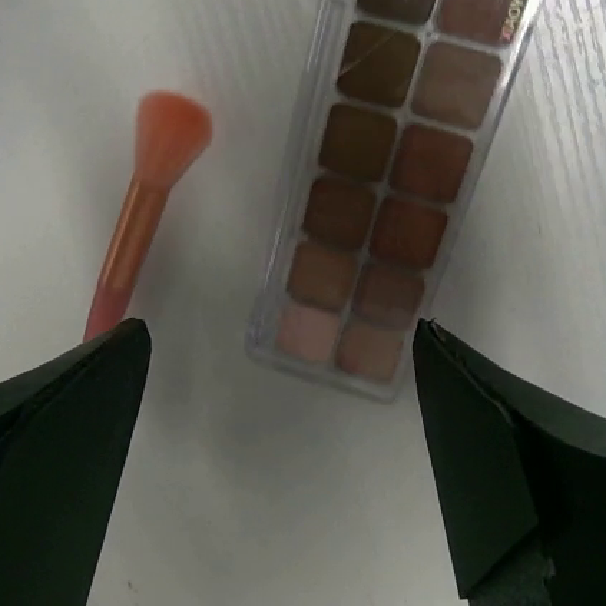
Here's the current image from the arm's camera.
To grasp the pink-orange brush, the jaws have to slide left.
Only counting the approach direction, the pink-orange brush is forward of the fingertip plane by 5.4 cm.
